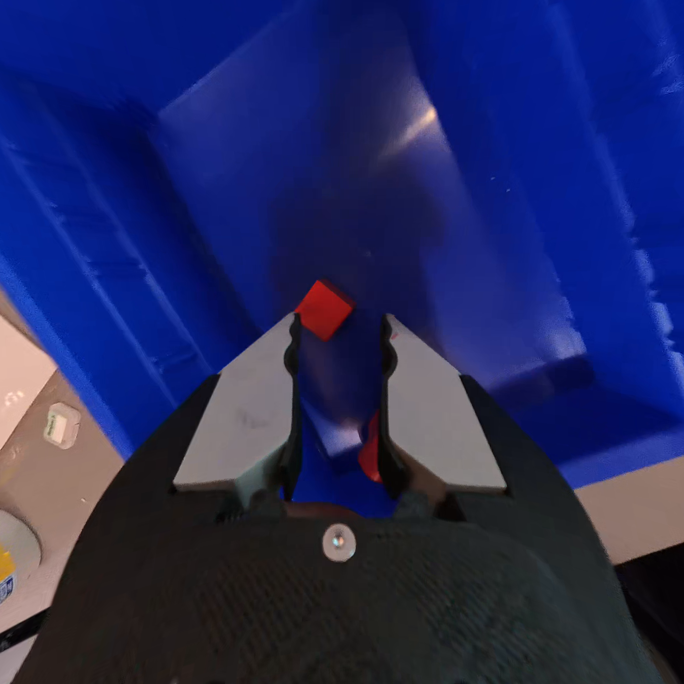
**Question:** how much farther is the spot at pixel (429, 123) compared to the spot at pixel (181, 409)
Use inches. A rough figure will do.
**Answer:** about 3 in

**Question:** how much farther is the red cube located at (324, 310) compared to the spot at pixel (409, 586)
Use inches. A rough figure will do.
**Answer:** about 4 in

**Question:** how much farther is the spot at pixel (505, 279) compared to the spot at pixel (160, 384)
Use inches. A rough figure will do.
**Answer:** about 2 in

